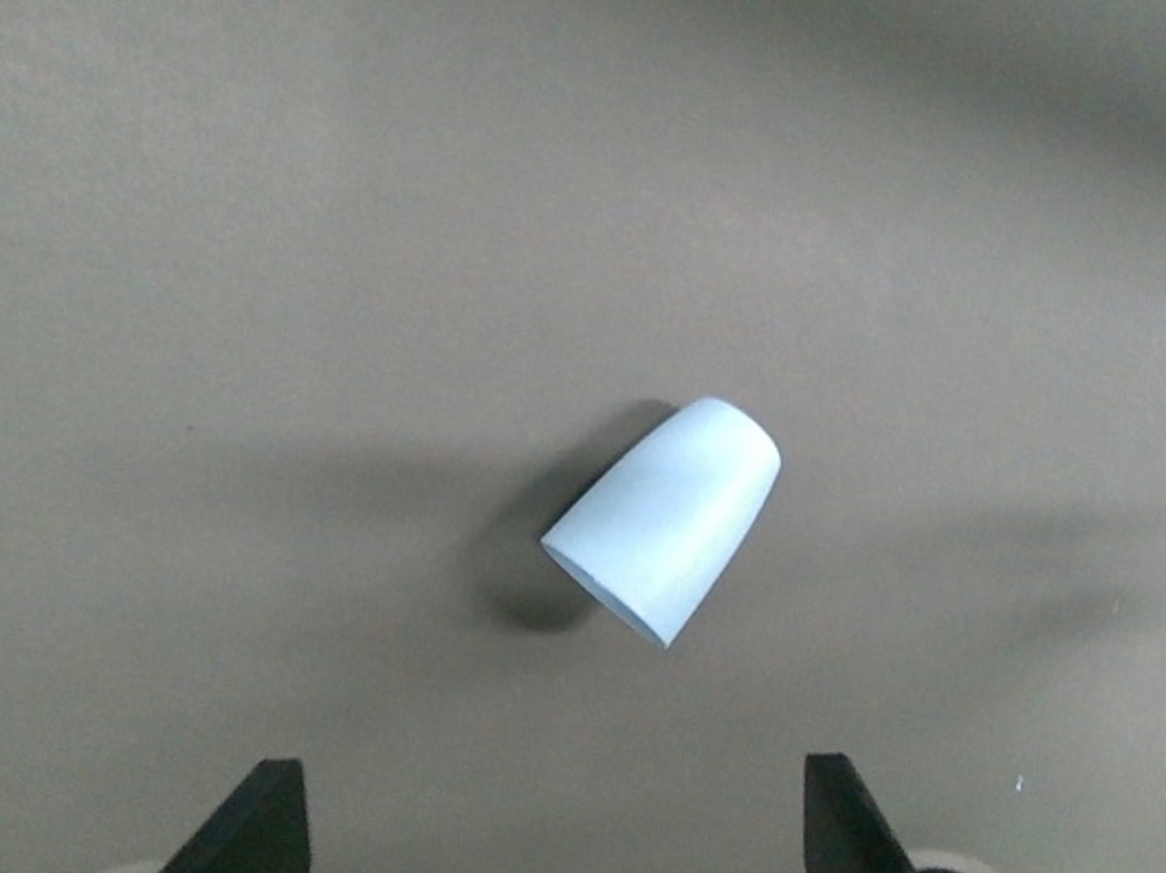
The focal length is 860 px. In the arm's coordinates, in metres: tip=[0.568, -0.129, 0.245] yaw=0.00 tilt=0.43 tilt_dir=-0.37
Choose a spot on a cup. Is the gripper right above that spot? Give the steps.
Cup: pixel (661, 520)
Where the gripper would land: (376, 513)
Error right in the picture: about 0.114 m
Error up in the picture: about -0.003 m
Picture right, in the arm's axes = (cos(yaw), sin(yaw)) = (cos(0.00), sin(0.00)) = (1.000, 0.000)
Picture up, in the arm's axes = (-sin(yaw), cos(yaw)) = (0.000, 1.000)
Move = error right * picture right + error up * picture up = 0.114 * (1.000, 0.000) + (-0.003) * (0.000, 1.000) = (0.114, -0.003) m
New position = tip + move = (0.568, -0.129) + (0.114, -0.003) = (0.682, -0.132) m
Distance to move = sqrt(0.114^2 + (-0.003)^2) = 0.114 m
Lined up (within 0.02 m)? 0.114 >= 0.02, so no
